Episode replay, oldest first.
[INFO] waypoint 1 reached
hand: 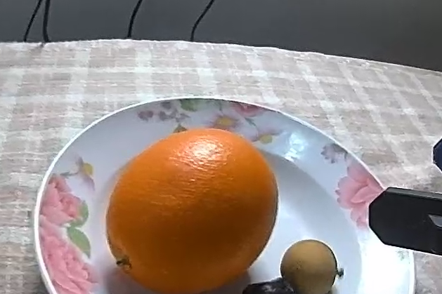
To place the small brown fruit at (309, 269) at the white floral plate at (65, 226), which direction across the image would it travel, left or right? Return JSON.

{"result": "left"}

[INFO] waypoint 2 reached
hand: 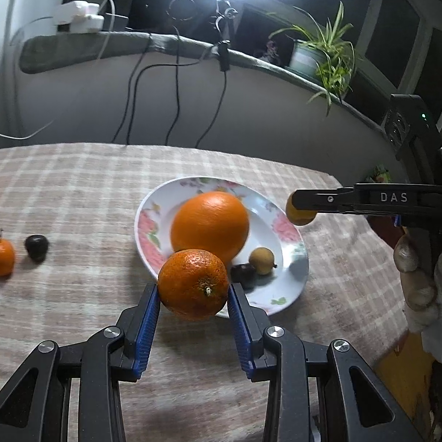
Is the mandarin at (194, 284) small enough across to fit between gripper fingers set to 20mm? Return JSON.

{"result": false}

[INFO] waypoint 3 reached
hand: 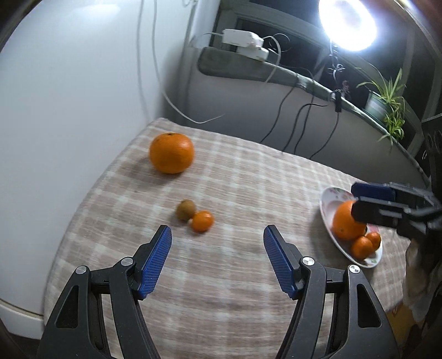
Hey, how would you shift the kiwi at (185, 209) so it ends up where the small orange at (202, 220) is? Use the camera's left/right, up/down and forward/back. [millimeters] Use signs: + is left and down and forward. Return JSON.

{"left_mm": -20, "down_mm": 13, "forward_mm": -4}

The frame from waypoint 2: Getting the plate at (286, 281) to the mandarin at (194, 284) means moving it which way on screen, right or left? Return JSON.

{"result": "left"}

